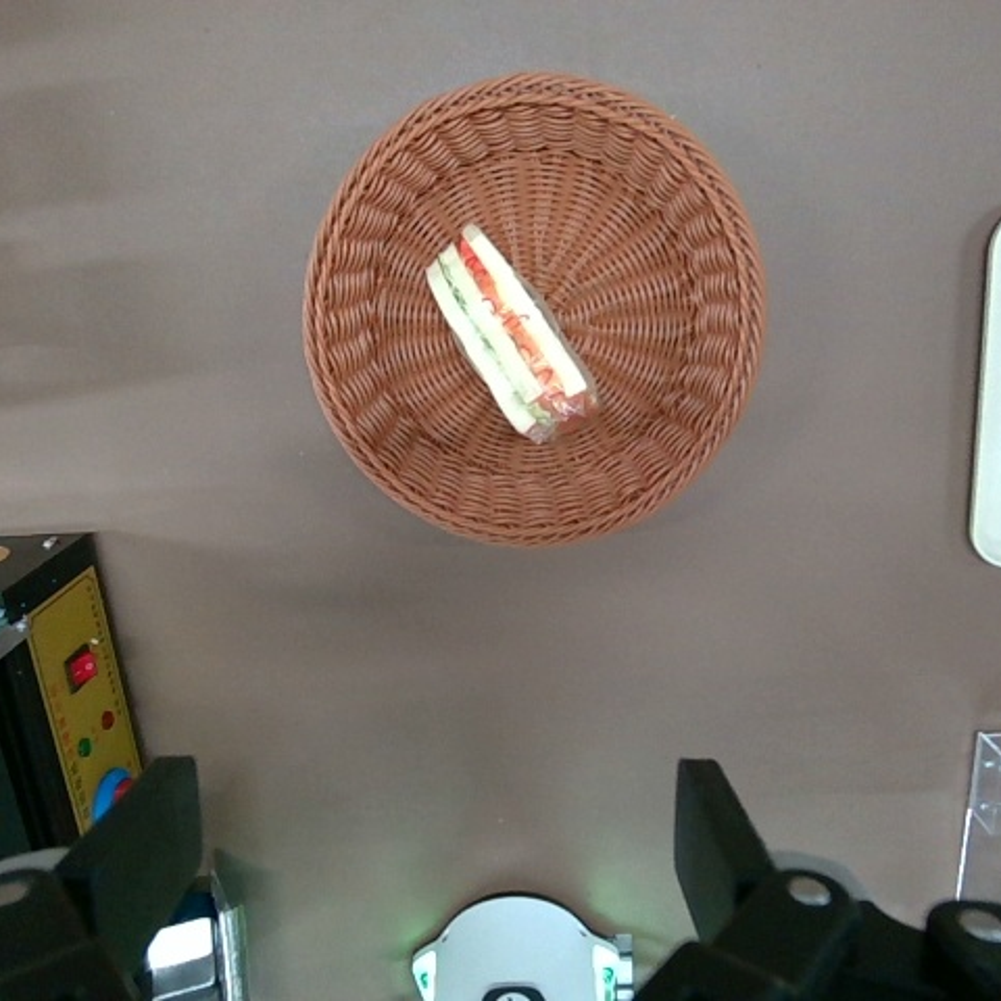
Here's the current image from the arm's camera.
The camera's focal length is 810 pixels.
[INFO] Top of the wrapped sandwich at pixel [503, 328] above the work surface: 13.1 cm
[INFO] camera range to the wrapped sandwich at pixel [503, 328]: 47.7 cm
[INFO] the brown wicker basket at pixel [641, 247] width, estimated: 28.8 cm
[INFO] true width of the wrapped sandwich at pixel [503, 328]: 5.4 cm
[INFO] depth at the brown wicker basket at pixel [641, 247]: 53.3 cm
